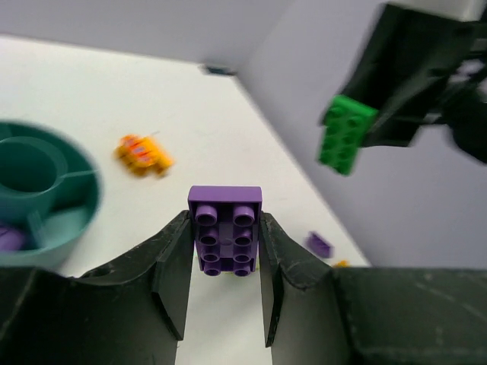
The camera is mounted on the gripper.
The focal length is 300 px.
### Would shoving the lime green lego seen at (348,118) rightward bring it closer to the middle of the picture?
no

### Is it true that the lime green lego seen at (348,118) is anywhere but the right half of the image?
no

